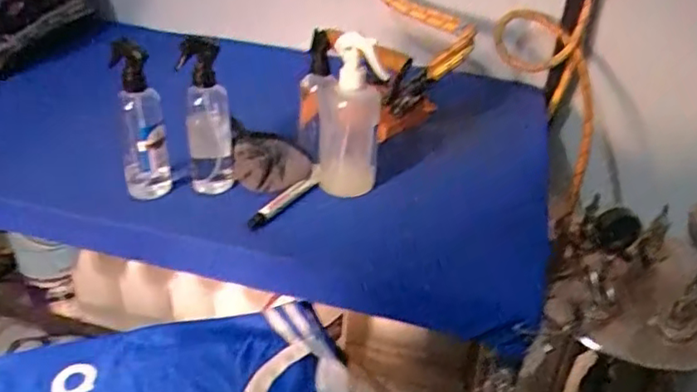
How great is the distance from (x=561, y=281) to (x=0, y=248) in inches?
58.74

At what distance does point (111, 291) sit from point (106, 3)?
700 mm

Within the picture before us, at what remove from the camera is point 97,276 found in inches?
59.62

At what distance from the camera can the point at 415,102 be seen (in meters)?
0.95

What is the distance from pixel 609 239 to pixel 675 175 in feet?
2.00

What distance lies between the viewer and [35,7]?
121.3 cm

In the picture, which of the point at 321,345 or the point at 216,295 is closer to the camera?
the point at 321,345

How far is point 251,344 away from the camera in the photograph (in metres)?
0.67

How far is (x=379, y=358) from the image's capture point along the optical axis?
66.96 inches

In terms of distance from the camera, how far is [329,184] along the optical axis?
0.82 meters

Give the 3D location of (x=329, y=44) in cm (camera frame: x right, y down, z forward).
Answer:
(-2.4, -19.2, 77.8)

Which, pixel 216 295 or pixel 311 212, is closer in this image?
pixel 311 212

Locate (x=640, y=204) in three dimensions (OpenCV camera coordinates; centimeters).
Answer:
(63.5, 1.9, 133.4)

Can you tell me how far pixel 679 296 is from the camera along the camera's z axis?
851mm

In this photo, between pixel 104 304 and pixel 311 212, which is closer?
pixel 311 212

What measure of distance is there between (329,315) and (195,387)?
83.4 cm

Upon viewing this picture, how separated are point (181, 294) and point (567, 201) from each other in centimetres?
94.6

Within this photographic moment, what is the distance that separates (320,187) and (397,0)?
447mm

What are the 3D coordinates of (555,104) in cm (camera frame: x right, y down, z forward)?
(37.8, -16.7, 111.8)

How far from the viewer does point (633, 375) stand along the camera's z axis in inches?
34.85

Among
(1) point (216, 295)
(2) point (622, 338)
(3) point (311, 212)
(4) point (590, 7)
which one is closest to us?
(3) point (311, 212)

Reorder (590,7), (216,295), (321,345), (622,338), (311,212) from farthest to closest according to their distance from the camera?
(216,295), (590,7), (622,338), (311,212), (321,345)

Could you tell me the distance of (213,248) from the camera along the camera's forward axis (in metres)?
0.69
